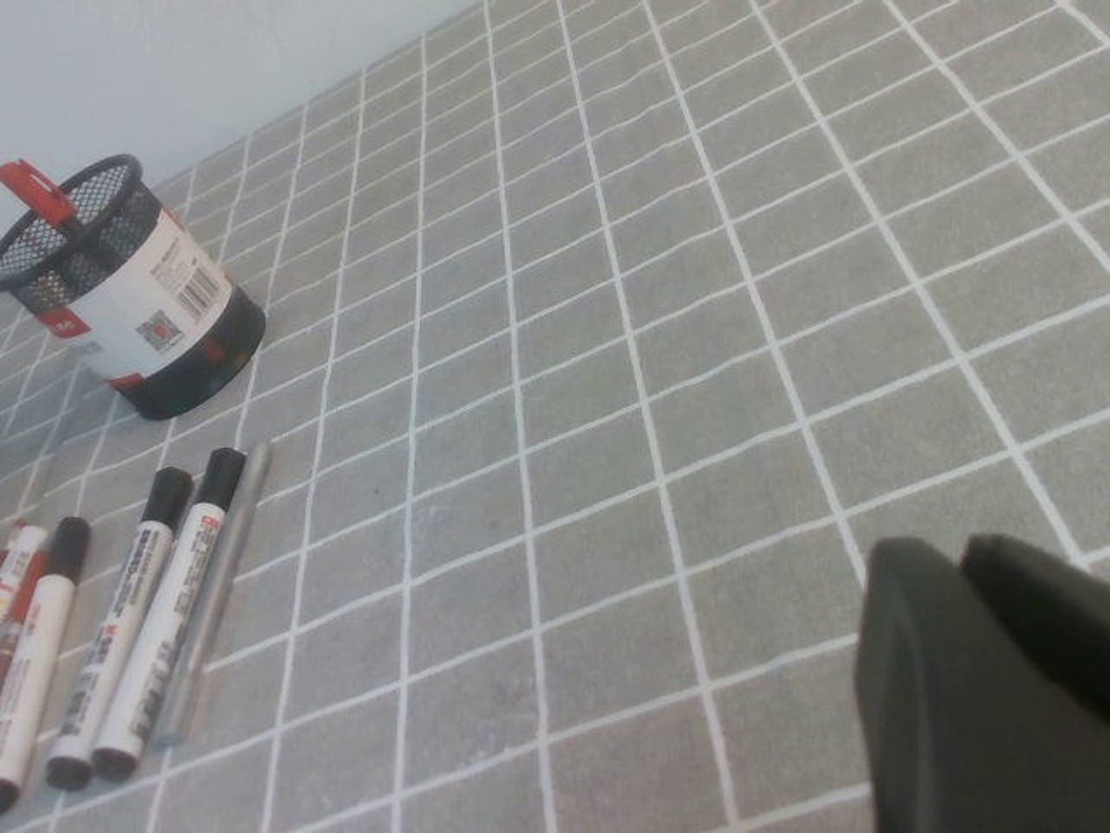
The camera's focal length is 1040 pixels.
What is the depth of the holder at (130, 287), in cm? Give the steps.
Actual size ≈ 7.7 cm
Edges: (49, 329), (177, 222)
Apparent size = √((177 - 49)² + (329 - 222)²) = 167 px
Distance = focal length × actual size / apparent size = 1040 × 7.7 / 167 = 48.0 cm
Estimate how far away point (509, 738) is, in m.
0.299
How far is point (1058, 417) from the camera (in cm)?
27.6
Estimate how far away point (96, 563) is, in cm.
46.2
